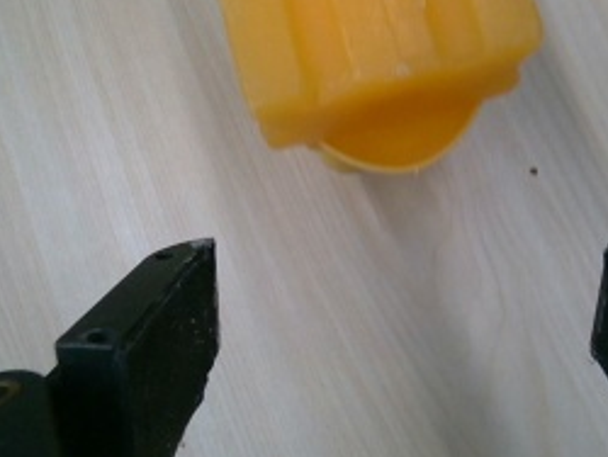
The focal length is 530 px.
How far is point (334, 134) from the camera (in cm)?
13.9
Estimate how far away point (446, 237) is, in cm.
19.6
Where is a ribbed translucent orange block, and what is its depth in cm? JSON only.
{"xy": [385, 27], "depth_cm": 12.1}
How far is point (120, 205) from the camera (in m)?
0.203
